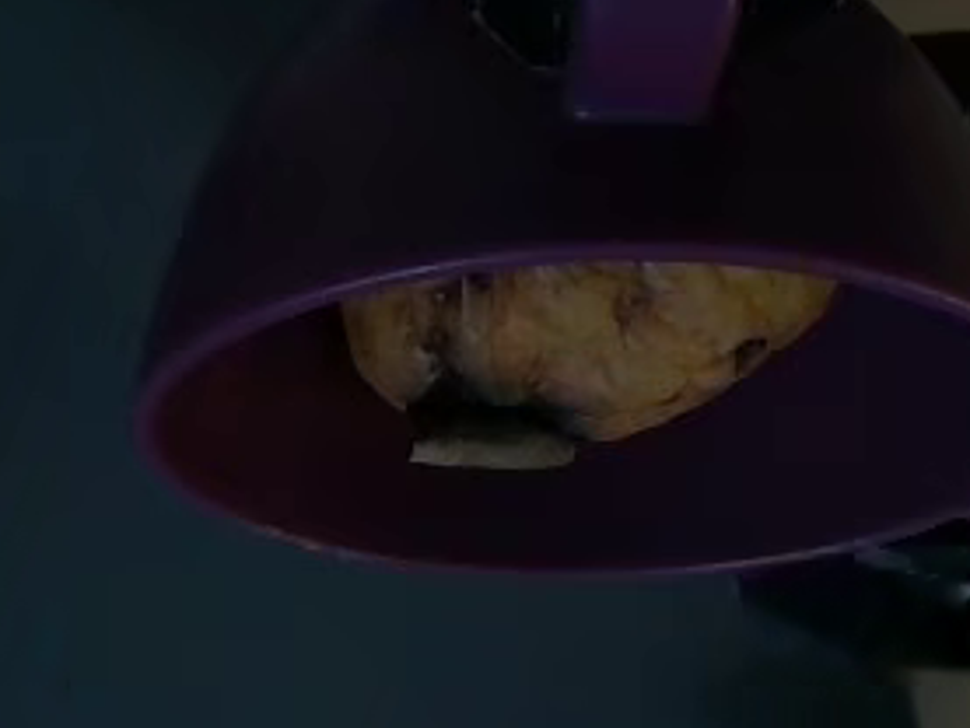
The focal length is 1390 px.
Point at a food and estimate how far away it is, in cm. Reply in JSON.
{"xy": [513, 365], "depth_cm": 15.5}
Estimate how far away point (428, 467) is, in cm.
17.5
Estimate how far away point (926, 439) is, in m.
0.16
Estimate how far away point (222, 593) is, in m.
0.40
